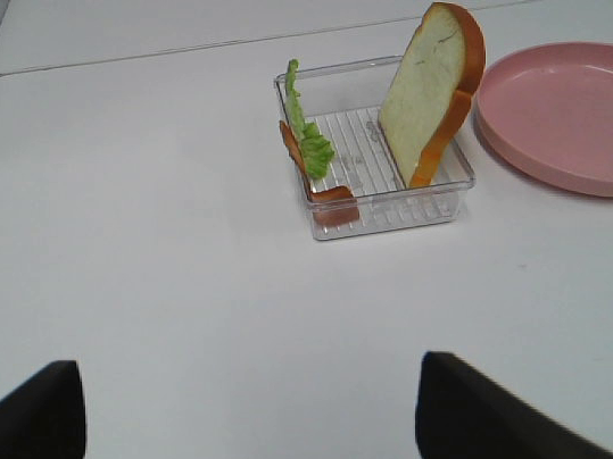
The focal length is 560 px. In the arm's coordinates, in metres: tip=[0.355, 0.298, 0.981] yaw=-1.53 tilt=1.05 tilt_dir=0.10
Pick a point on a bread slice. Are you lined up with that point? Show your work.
Bread slice: pixel (427, 105)
Where the gripper would land if it went straight down: below the picture
Offset right in the picture ≈ 0.138 m
Offset up in the picture ≈ 0.337 m
Picture right, in the arm's axes = (cos(yaw), sin(yaw)) = (cos(-1.53), sin(-1.53)) = (0.041, -0.999)
Picture up, in the arm's axes = (-sin(yaw), cos(yaw)) = (0.999, 0.041)
Move = offset right * picture right + offset up * picture up = 0.138 * (0.041, -0.999) + 0.337 * (0.999, 0.041) = (0.342, -0.124) m
Target = tip + move = (0.355, 0.298) + (0.342, -0.124) = (0.697, 0.174) m
Length of the move = sqrt(0.342^2 + (-0.124)^2) = 0.364 m
Lined up (within 0.02 m)? 0.364 >= 0.02, so no
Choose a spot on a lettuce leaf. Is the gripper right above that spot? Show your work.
Lettuce leaf: pixel (315, 148)
Where the gripper would land if it went straight down: below the picture
Offset right in the picture ≈ 0.047 m
Offset up in the picture ≈ 0.345 m
Picture right, in the arm's axes = (cos(yaw), sin(yaw)) = (cos(-1.53), sin(-1.53)) = (0.041, -0.999)
Picture up, in the arm's axes = (-sin(yaw), cos(yaw)) = (0.999, 0.041)
Move = offset right * picture right + offset up * picture up = 0.047 * (0.041, -0.999) + 0.345 * (0.999, 0.041) = (0.347, -0.033) m
Target = tip + move = (0.355, 0.298) + (0.347, -0.033) = (0.702, 0.265) m
Length of the move = sqrt(0.347^2 + (-0.033)^2) = 0.349 m
Lined up (within 0.02 m)? 0.349 >= 0.02, so no
